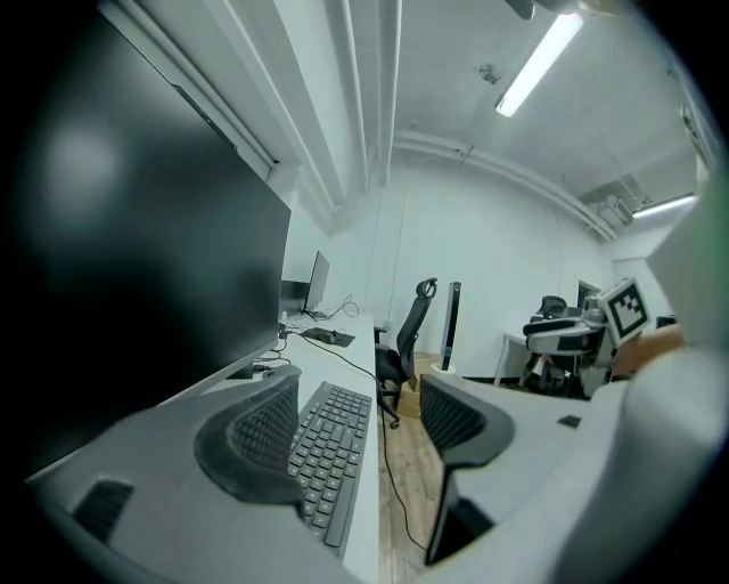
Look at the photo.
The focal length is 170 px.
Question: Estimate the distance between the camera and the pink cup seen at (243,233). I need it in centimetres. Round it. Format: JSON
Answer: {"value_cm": null}

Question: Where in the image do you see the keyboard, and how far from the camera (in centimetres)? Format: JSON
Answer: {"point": [334, 441], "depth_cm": 24}

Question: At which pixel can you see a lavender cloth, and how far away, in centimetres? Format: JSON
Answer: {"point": null, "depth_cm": null}

